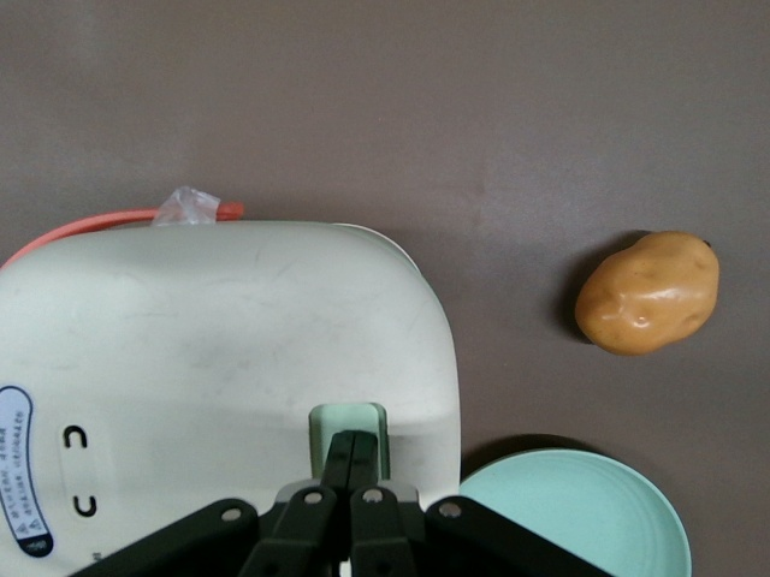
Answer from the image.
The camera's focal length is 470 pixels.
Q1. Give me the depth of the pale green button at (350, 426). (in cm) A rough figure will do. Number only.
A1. 15

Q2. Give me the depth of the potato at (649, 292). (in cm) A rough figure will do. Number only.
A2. 28

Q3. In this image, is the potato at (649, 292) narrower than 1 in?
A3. No

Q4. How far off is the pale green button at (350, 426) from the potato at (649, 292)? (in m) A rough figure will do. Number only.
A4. 0.21

